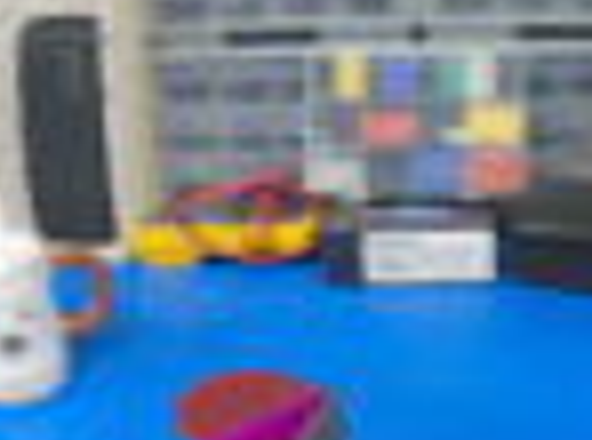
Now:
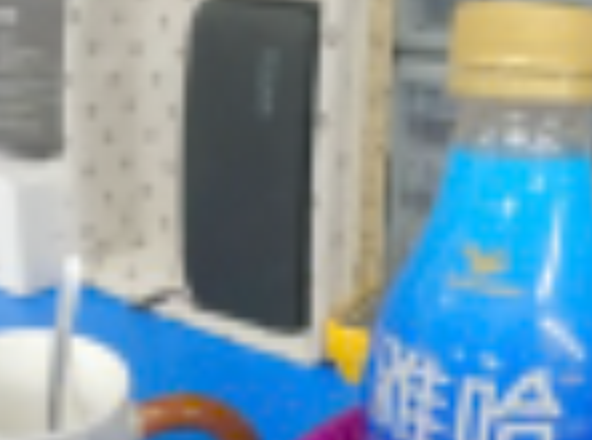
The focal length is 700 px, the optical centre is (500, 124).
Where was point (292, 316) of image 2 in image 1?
[104, 230]
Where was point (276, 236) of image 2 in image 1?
[89, 177]
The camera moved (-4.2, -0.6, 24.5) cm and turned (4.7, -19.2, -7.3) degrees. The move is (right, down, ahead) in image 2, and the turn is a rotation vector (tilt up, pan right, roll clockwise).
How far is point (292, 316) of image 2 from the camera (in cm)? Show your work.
Match in image 1: (104, 230)
Lens distortion: too large to triangulate
Estimated depth ≈ 42.8 cm
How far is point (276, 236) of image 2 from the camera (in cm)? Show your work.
Match in image 1: (89, 177)
Lens distortion: too large to triangulate
Estimated depth ≈ 42.3 cm
